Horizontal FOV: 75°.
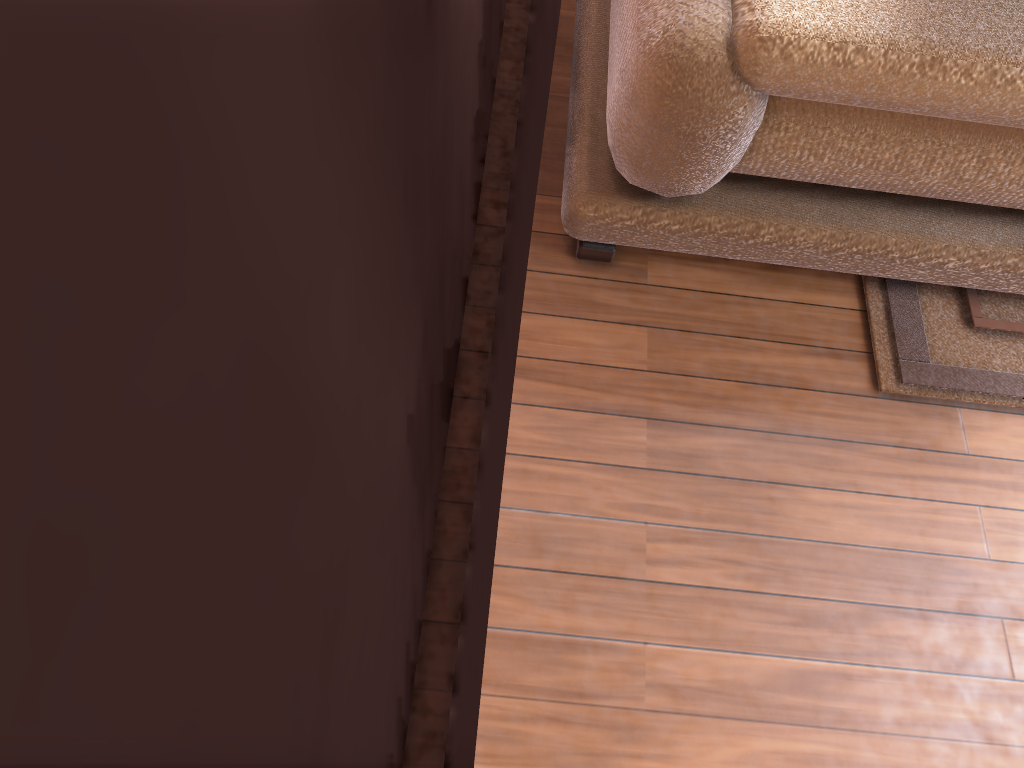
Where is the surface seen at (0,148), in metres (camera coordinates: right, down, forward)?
(-0.079, -0.037, 0.104)

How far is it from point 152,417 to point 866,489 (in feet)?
5.747

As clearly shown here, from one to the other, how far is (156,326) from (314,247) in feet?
0.435

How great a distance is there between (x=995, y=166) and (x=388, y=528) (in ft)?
5.236

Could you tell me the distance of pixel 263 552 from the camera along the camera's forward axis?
26.1 centimetres

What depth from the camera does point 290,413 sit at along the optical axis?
27.6cm

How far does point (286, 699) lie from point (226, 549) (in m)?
0.143

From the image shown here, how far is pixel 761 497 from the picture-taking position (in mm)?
1586

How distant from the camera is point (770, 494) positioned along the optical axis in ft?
5.218

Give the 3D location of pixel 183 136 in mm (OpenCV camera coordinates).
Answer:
(-79, -60, 160)

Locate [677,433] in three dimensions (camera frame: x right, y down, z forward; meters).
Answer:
(0.405, 0.121, 1.635)

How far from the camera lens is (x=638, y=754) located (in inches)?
52.91

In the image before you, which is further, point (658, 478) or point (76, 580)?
point (658, 478)

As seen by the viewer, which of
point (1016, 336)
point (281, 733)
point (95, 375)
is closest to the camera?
point (95, 375)

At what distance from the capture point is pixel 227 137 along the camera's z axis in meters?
0.185

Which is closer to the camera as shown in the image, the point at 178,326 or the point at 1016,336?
the point at 178,326

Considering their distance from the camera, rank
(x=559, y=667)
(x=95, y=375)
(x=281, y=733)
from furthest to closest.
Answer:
(x=559, y=667)
(x=281, y=733)
(x=95, y=375)

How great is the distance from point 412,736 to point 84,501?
53.97 inches

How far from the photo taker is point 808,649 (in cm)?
145.3

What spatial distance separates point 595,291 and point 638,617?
2.710 feet

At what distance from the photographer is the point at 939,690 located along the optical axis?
1440 mm

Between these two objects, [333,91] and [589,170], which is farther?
[589,170]

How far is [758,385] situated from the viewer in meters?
1.707
